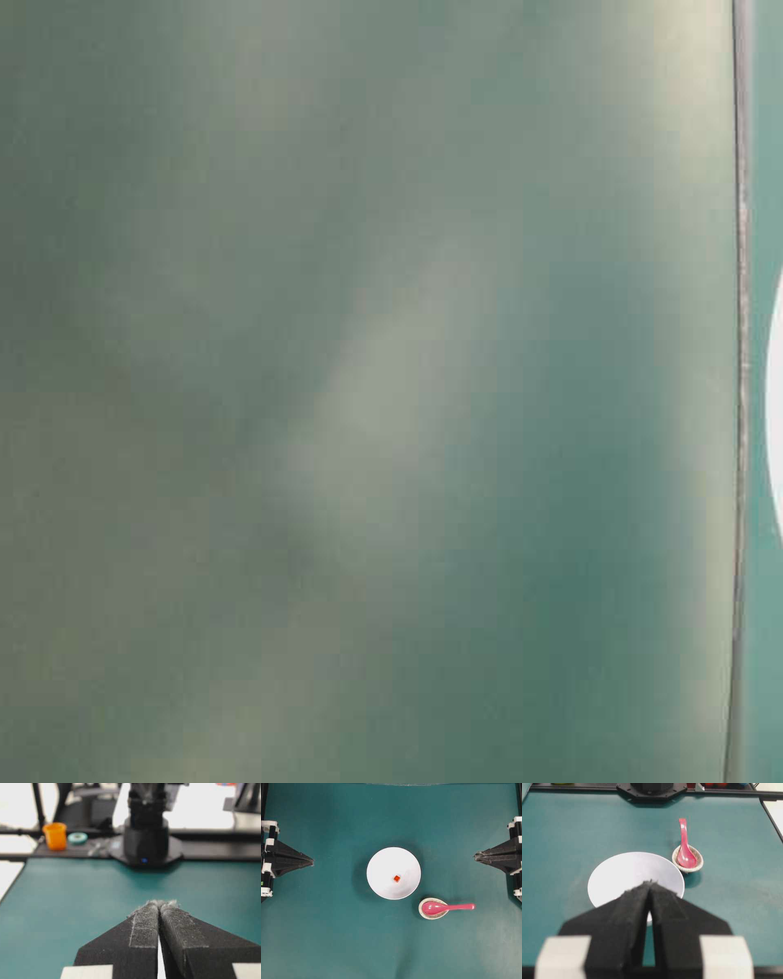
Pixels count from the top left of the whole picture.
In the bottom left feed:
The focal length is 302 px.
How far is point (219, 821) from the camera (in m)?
1.063
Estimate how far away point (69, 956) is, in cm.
52.0
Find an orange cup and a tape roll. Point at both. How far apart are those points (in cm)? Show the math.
Orange cup: at (55, 835), depth ≈ 83.5 cm
Tape roll: at (77, 837), depth ≈ 91.1 cm
Gap across the image ≈ 4.6 cm
Depth gap = 91.1 - 83.5 = 7.6 cm
Straight-line distance = √(gap across the image² + depth gap²) = √(4.6² + 7.6²) = 8.9 cm
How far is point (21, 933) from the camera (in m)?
0.565
